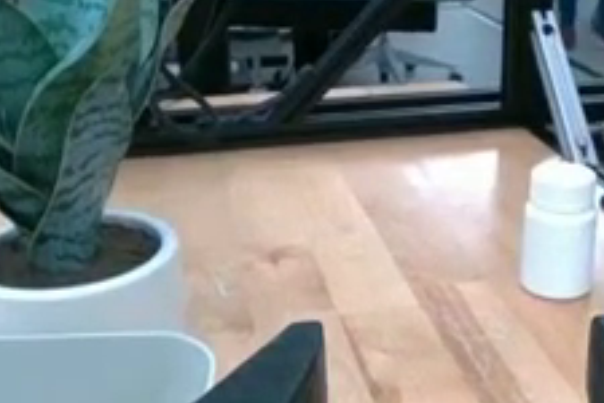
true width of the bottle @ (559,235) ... 3.8 cm
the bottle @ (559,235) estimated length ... 7.8 cm
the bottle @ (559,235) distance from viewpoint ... 47.9 cm
